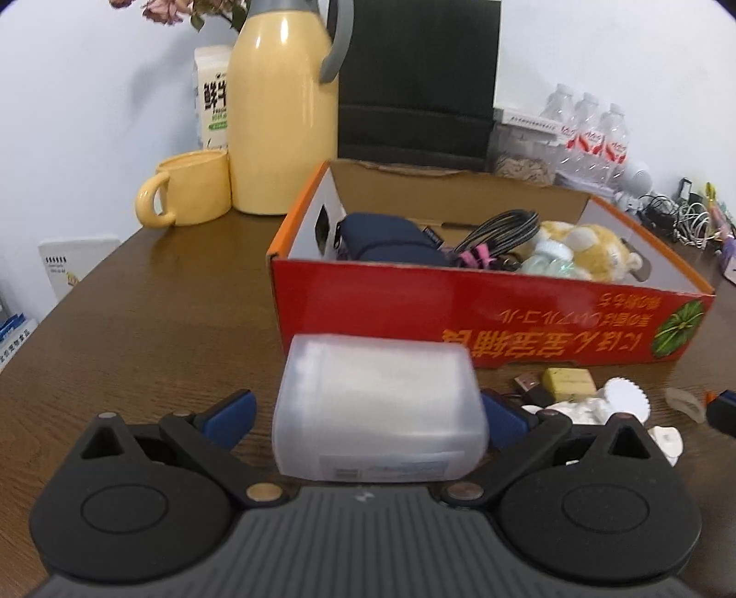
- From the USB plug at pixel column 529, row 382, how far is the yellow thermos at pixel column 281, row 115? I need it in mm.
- Roughly 346 millimeters
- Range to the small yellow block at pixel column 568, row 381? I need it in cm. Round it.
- Roughly 18 centimeters
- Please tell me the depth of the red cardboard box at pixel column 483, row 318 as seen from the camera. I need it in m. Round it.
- Roughly 0.17 meters
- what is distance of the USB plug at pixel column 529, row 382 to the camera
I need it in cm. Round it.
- Roughly 18 centimeters
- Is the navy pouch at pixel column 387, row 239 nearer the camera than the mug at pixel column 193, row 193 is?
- Yes
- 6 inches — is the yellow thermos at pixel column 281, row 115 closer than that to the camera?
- No
